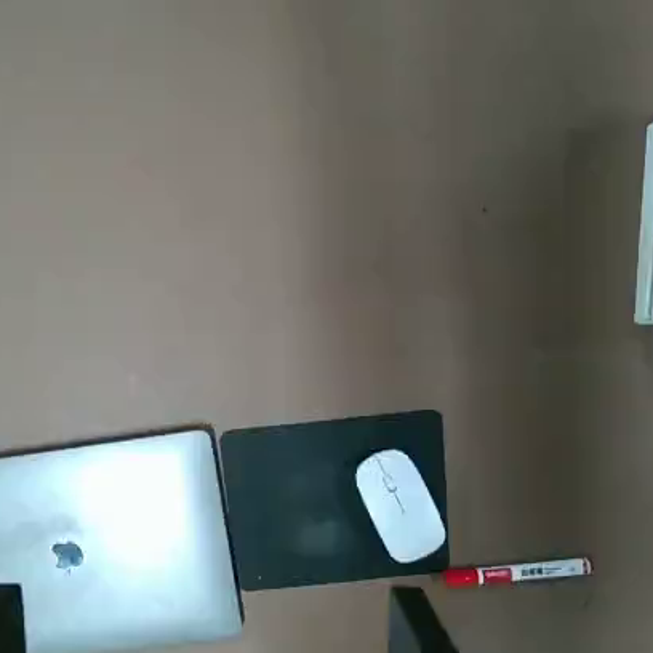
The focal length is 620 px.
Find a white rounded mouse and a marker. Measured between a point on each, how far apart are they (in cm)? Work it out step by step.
White rounded mouse: pixel (392, 488), depth ≈ 56.6 cm
Marker: pixel (578, 567), depth ≈ 59.4 cm
Difference in the image plane ≈ 20.4 cm
Depth difference = 59.4 - 56.6 = 2.8 cm
Distance = √(difference in the image plane² + depth difference²) = √(20.4² + 2.8²) = 20.6 cm
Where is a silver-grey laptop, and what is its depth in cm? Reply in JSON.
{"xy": [108, 532], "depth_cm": 58.9}
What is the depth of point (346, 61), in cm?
52.3
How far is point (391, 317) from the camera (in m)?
0.56
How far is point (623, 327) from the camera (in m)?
0.56
